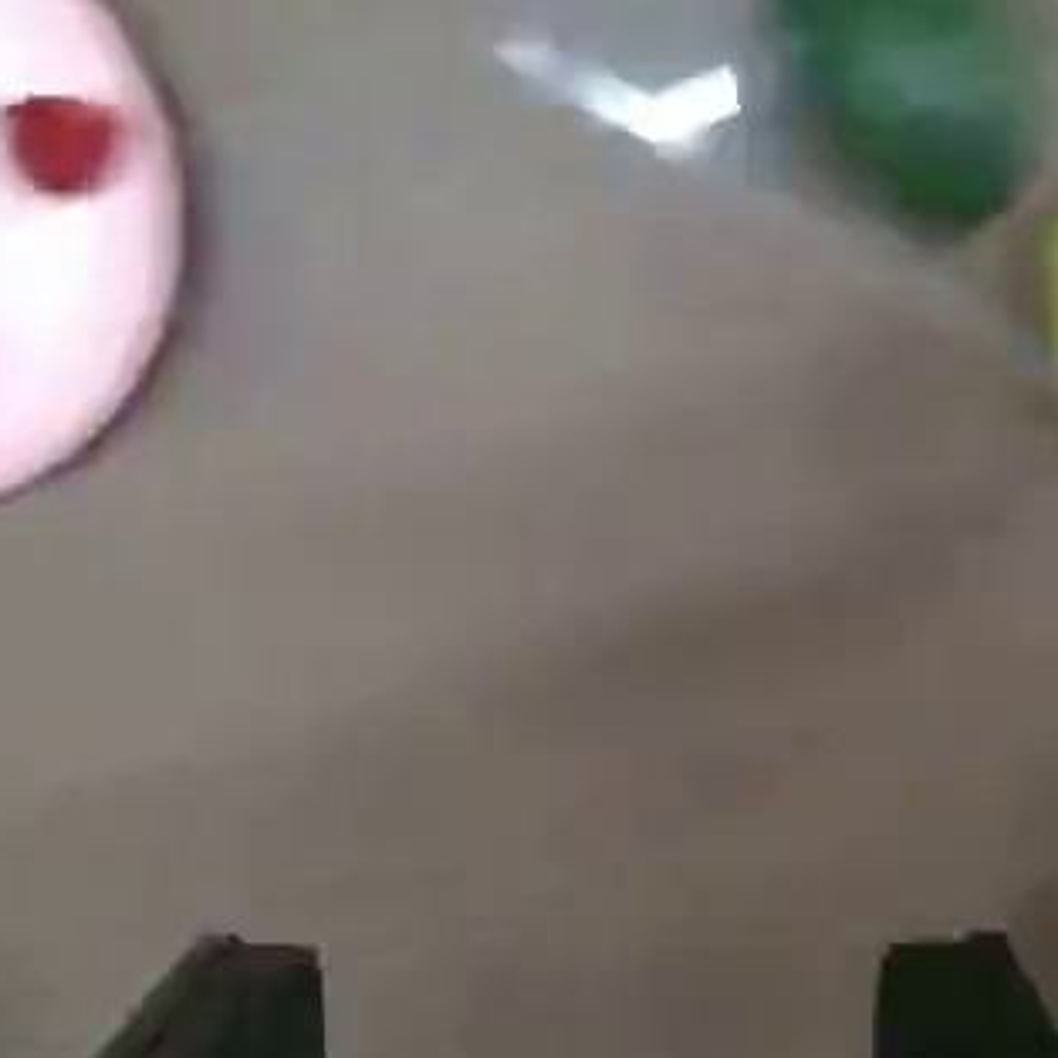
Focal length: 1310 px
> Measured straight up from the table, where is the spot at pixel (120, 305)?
It's 0.015m up.
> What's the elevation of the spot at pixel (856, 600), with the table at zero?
Its height is 0.000m.
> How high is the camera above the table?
It's 0.452m up.
